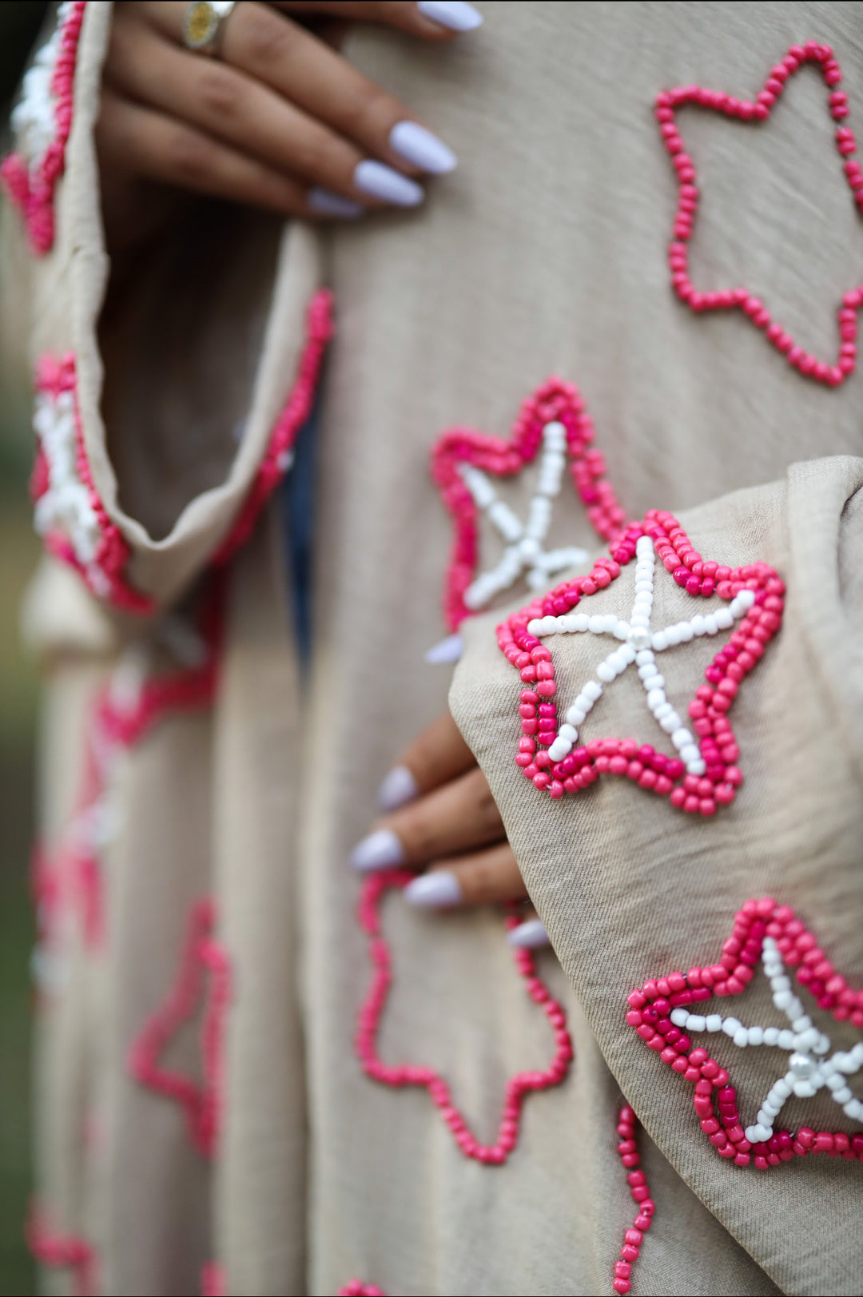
For this image, determine the depth of the beaded star embroidery at 640,650. In millimetres, please. A rough figure will do. -> 299 millimeters
Give me the depth of pixel 599,331. In millimetres, please. A rough figure will do. -> 365 millimeters
Depth reading at the star motif on sleeve at 694,196 in millimetres? A rough figure will do. -> 351 millimeters
